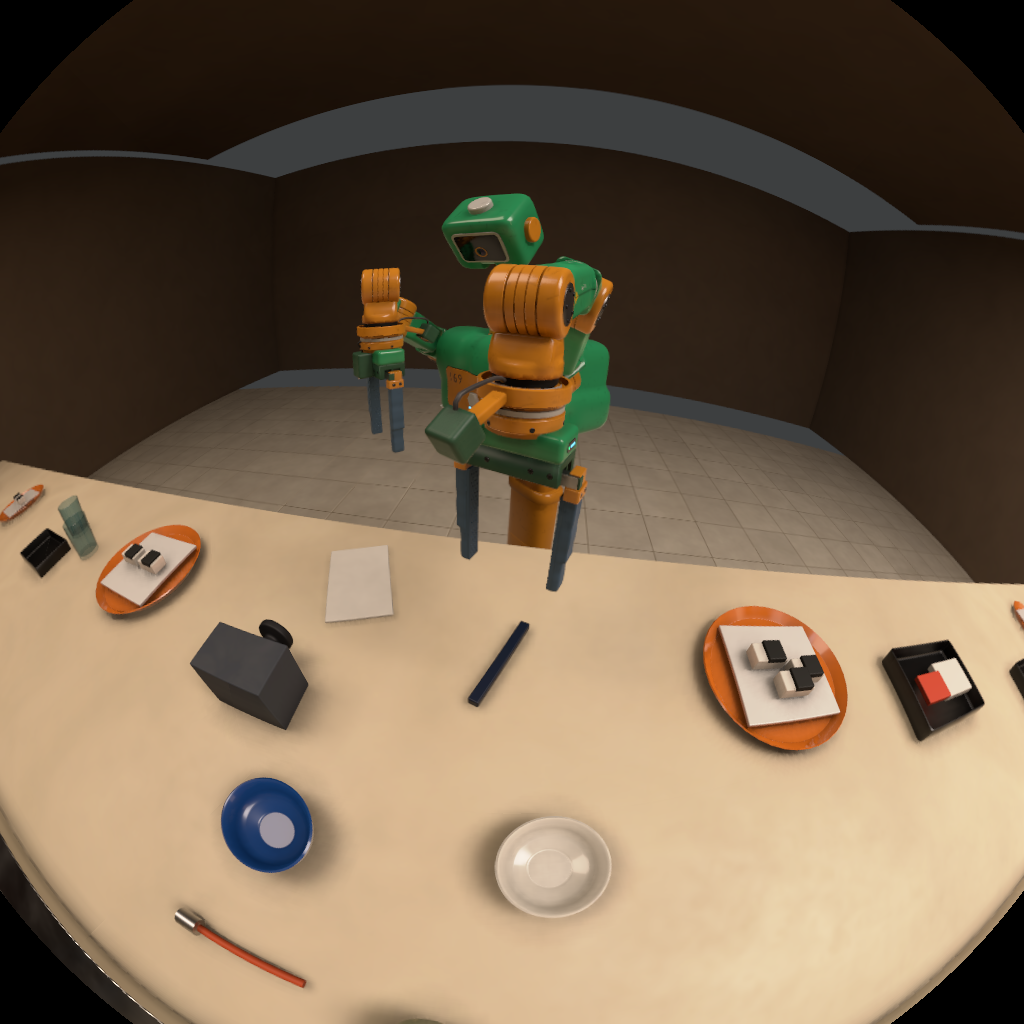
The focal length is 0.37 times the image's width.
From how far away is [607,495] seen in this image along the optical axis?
267.5cm

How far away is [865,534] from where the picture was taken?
8.150ft

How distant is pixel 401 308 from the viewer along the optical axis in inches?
23.90

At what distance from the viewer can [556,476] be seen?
0.273 meters

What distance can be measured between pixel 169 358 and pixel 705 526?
6.415 m

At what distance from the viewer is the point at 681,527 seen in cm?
238.7

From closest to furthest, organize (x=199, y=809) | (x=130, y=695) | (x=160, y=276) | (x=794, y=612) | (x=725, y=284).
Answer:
(x=199, y=809)
(x=130, y=695)
(x=794, y=612)
(x=160, y=276)
(x=725, y=284)

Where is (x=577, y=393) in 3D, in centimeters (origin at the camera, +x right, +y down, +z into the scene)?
(13.1, -23.8, 73.8)

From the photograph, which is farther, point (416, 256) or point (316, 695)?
point (416, 256)

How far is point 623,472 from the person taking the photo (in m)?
3.017

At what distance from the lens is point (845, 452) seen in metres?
4.424

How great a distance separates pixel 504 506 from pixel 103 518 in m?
2.128

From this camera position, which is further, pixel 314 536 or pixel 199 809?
pixel 314 536

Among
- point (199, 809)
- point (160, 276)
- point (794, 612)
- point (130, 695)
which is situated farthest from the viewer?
point (160, 276)

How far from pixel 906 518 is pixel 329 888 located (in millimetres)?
5593

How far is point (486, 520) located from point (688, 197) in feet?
18.407

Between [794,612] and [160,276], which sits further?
[160,276]

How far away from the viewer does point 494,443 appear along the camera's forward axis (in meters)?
0.282

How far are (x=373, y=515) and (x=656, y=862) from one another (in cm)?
228.5

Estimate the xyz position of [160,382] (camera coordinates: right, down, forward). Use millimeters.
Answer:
(-4664, -1718, 3365)

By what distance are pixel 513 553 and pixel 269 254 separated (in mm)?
7471

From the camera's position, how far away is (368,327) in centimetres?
46.0

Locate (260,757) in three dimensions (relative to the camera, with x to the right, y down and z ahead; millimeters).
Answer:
(-276, 269, 296)
